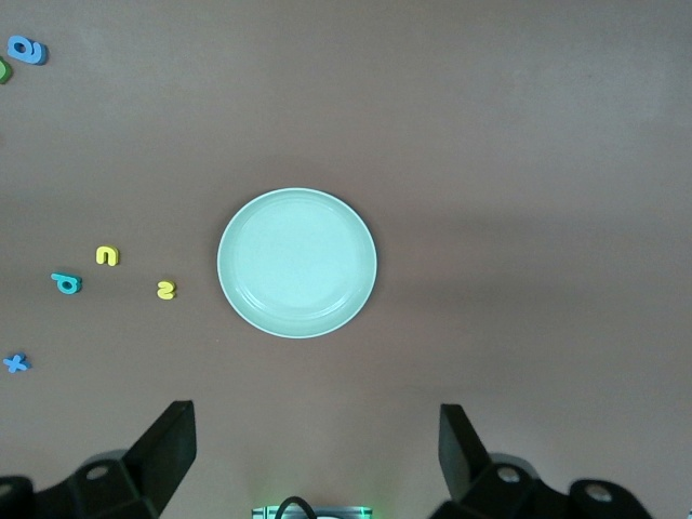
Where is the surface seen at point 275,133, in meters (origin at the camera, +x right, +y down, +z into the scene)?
(-0.087, -0.151, 0.495)

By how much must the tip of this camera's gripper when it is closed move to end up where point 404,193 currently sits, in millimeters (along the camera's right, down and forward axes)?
(81, -145, 361)

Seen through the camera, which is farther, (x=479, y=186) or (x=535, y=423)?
(x=535, y=423)

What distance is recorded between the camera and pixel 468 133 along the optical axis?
0.51m

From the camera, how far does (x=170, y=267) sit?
542 millimetres

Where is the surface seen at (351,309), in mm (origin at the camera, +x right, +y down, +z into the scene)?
(4, 64, 552)

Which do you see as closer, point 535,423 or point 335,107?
point 335,107

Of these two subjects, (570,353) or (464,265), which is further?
(570,353)

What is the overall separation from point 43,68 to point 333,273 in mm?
403

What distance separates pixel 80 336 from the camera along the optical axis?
0.56 m

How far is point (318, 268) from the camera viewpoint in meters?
0.55

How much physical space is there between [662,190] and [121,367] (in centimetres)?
76.8

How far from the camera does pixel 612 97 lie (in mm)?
500

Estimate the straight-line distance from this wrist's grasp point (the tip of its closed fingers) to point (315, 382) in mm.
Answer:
461

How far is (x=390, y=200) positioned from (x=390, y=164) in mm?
44

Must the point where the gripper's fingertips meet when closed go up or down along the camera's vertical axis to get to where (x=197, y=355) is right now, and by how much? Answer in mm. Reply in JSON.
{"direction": "down", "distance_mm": 72}

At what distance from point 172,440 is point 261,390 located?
50.1 cm

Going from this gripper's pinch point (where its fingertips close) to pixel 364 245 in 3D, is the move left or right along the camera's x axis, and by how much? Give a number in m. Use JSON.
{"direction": "right", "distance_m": 0.031}

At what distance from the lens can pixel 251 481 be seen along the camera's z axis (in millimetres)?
660

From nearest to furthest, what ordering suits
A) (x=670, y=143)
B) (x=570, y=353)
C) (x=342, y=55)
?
(x=342, y=55) → (x=670, y=143) → (x=570, y=353)

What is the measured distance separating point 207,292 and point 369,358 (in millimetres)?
243

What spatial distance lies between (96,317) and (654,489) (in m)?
0.93

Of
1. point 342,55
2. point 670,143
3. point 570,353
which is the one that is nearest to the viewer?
point 342,55

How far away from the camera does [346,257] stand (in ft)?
1.79

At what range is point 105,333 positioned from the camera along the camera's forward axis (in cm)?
56.6

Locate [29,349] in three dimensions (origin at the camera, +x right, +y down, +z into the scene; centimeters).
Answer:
(-43.7, 12.1, 56.7)

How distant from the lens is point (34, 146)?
19.08 inches
